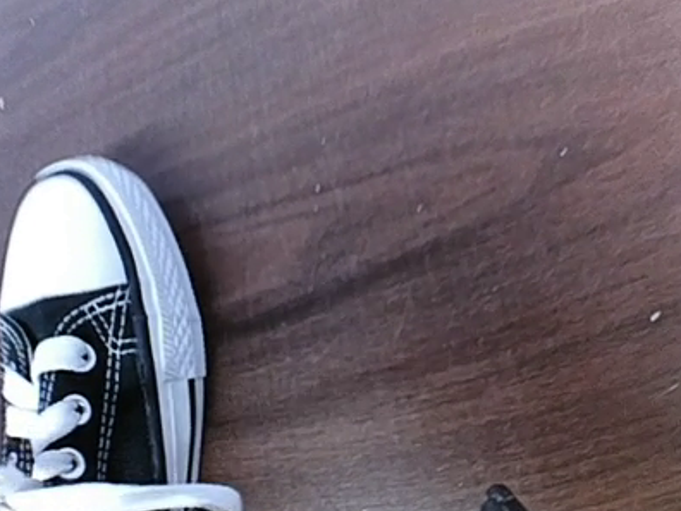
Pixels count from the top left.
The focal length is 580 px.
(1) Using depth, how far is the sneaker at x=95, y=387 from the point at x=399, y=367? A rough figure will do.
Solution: The distance is about 4 inches.
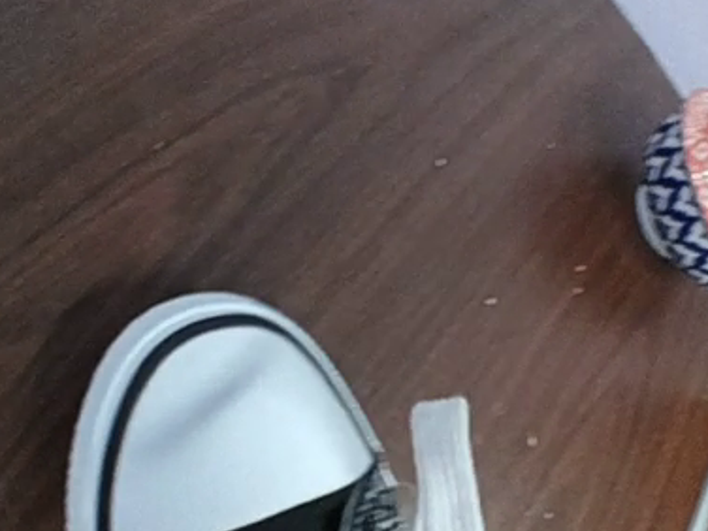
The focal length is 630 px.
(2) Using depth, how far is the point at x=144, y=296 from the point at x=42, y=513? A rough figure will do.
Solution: The distance is about 3 inches.
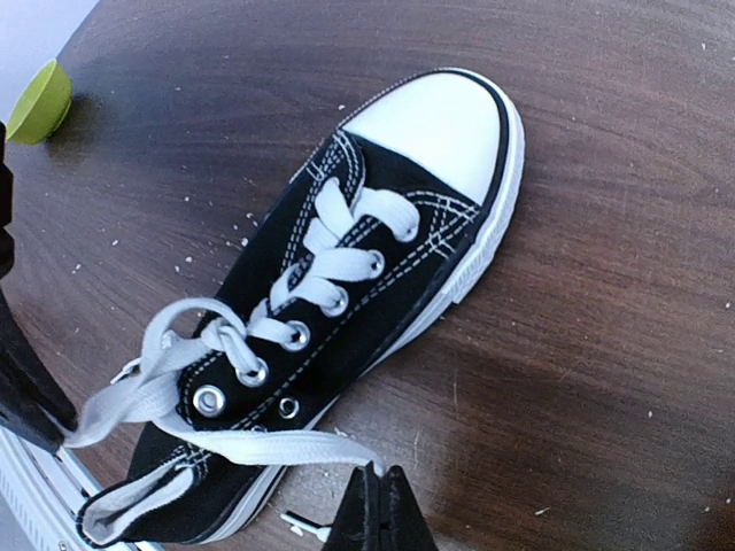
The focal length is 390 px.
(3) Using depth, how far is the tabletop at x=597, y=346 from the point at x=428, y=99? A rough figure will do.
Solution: The distance is about 5 inches.
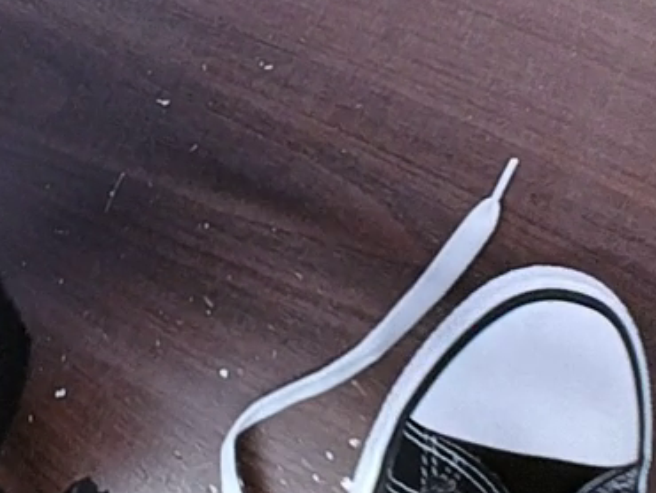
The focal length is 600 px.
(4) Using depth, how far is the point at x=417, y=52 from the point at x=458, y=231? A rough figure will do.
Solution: The distance is about 3 inches.
